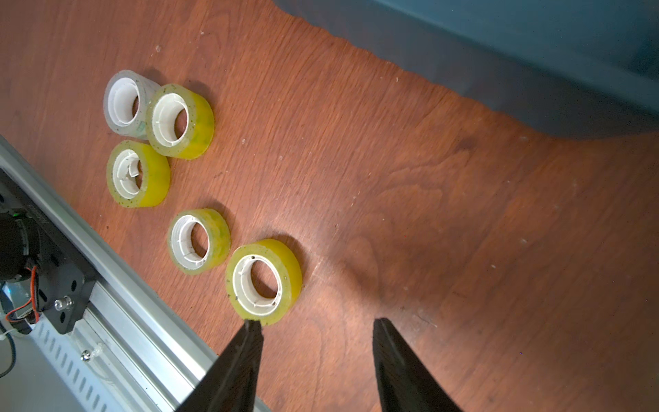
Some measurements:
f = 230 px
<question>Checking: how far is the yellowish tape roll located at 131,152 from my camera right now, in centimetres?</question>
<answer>It's roughly 17.9 centimetres from the lens.</answer>
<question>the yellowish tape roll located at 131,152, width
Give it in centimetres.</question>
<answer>5.0 centimetres or so.</answer>
